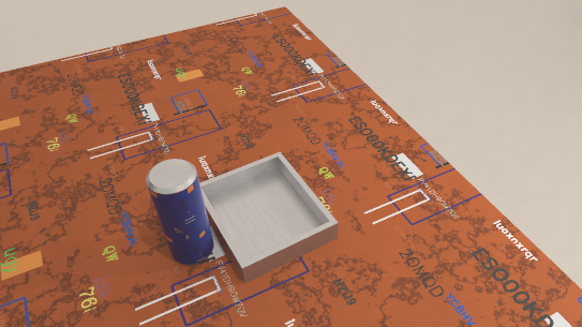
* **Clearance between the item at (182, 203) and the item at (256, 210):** 0.8 centimeters
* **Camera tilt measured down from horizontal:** 43 degrees
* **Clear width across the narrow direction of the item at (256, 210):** 11.5 centimeters
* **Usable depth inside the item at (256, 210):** 2.3 centimeters
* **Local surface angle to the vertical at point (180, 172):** 90 degrees
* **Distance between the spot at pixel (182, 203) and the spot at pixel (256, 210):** 14.6 centimeters
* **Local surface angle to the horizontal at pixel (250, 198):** 0 degrees
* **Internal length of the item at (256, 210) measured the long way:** 13.9 centimeters
